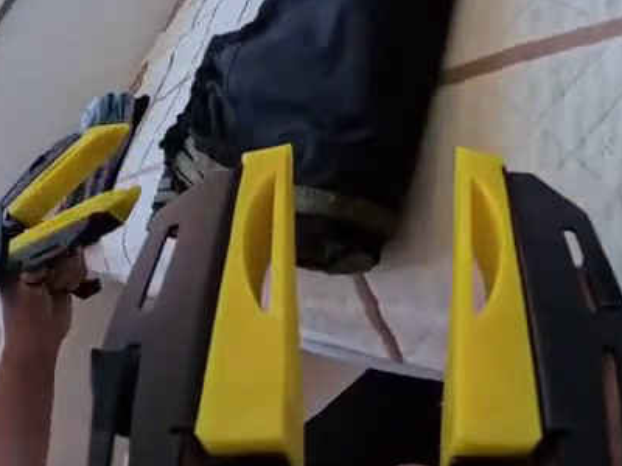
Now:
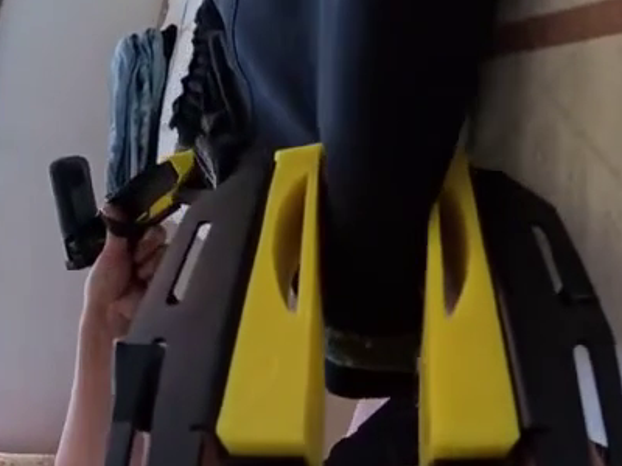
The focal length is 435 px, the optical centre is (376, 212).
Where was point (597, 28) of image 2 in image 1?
[468, 75]
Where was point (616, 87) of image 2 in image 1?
[474, 102]
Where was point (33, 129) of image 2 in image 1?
out of view
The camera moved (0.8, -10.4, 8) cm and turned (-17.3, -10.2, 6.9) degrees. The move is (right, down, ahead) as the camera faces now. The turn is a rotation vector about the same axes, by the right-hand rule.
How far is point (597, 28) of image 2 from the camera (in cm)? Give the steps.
Same point in image 1: (468, 75)
Lens distortion: too large to triangulate
Depth ≈ 13.2 cm
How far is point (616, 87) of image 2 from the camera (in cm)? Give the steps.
Same point in image 1: (474, 102)
Lens distortion: too large to triangulate
Depth ≈ 12.8 cm
